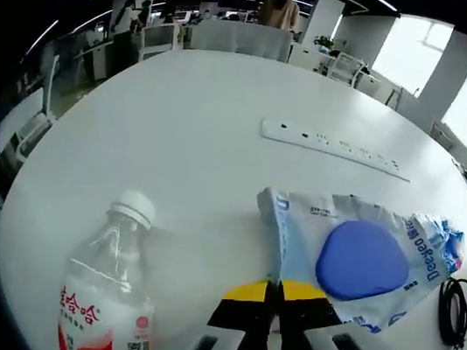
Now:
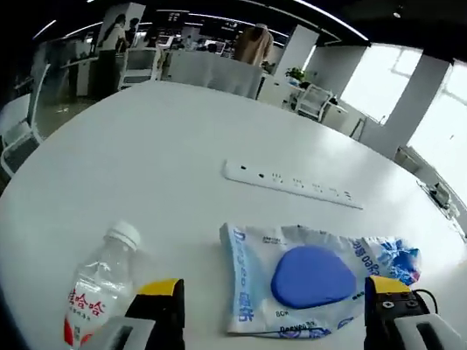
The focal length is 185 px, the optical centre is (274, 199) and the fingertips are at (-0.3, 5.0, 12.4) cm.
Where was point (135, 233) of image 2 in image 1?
[148, 205]
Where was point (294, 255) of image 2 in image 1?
[344, 232]
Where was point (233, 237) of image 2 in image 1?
[276, 206]
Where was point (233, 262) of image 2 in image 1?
[279, 239]
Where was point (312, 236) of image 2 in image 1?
[366, 209]
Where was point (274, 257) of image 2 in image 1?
[321, 233]
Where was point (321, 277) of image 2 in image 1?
[373, 261]
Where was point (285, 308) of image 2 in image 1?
[331, 299]
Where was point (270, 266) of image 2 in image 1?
[316, 244]
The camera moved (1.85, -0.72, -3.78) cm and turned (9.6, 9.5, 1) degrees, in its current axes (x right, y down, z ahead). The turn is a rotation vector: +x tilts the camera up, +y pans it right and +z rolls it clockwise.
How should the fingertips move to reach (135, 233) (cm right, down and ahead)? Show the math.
In image 1: (148, 205)
Lens distortion: too large to triangulate
Depth by eye: about 12.0 cm
Right of the camera: about -11.6 cm
Down from the camera: about 2.8 cm
From the fingertips = (right, down, depth) - fingertips = (-11.6, 2.8, 12.0) - (-0.3, 5.0, 12.4) = (-11.3, -2.2, -0.4) cm
Would the fingertips close on that exact spot? no
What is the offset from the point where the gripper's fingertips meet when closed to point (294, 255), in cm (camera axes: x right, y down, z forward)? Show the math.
In image 1: (344, 232)
Lens distortion: too large to triangulate
Depth by eye: about 19.5 cm
Right of the camera: about 2.2 cm
Down from the camera: about 6.2 cm
From the fingertips = (right, down, depth) - fingertips = (2.2, 6.2, 19.5) - (-0.3, 5.0, 12.4) = (2.5, 1.2, 7.1) cm
Would the fingertips close on that exact spot? no
